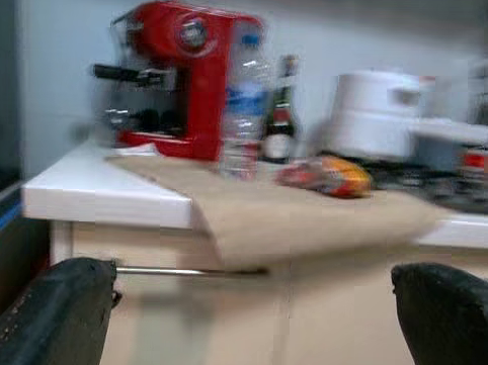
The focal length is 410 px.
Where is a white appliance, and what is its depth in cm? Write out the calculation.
Location: (382, 110)
Edges: (362, 157), (383, 71)
Apparent span = √((383 - 362)² + (157 - 71)²) = 89 px
Real span ≈ 18.3 cm
Distance = focal length · real span / apparent span = 410 · 18.3 / 89 = 84.3 cm
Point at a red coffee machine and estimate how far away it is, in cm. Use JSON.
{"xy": [188, 75], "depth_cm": 80.6}
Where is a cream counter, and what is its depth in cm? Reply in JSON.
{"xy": [153, 202], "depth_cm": 49.6}
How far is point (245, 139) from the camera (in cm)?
66.6
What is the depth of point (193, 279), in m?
0.547
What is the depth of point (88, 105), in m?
0.949
